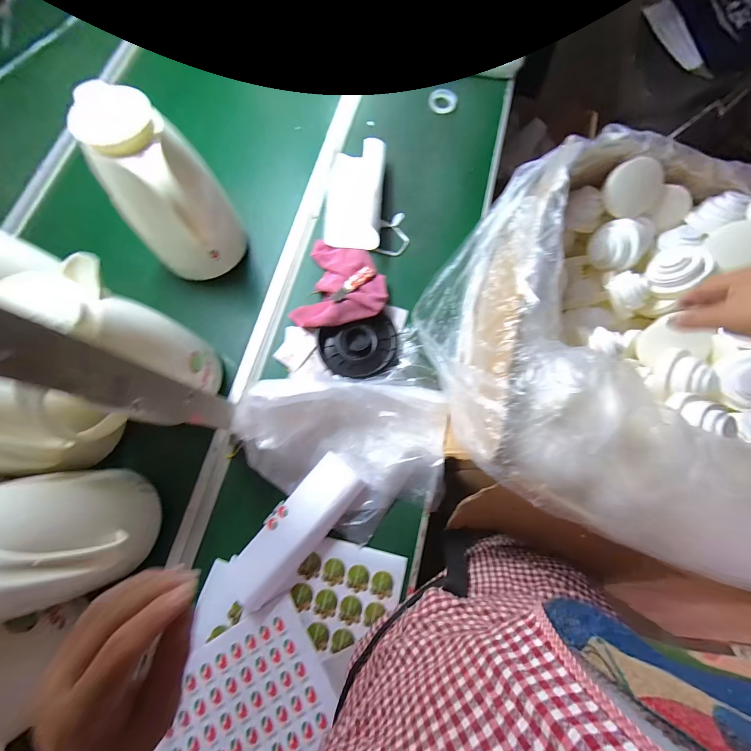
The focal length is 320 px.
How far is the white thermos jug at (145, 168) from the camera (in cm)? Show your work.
Edge pixels: (83, 82), (226, 273)
Real size ≈ 36.9 cm
Size in pixels = √((226 − 83)² + (273 − 82)²) = 239 px
Distance = focal length × real size / size in pixels = 320 × 36.9 / 239 = 49.4 cm
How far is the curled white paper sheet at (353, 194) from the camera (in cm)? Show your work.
Edge pixels: (365, 138), (357, 249)
Real size ≈ 22.2 cm
Size in pixels = √((365 − 357)² + (249 − 138)²) = 111 px
Distance = focal length × real size / size in pixels = 320 × 22.2 / 111 = 64.0 cm
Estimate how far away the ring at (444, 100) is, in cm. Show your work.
Edge pixels: (427, 101), (458, 101)
Real size ≈ 7.0 cm
Size in pixels = 458 − 427 = 31 px
Distance = focal length × real size / size in pixels = 320 × 7.0 / 31 = 72.3 cm
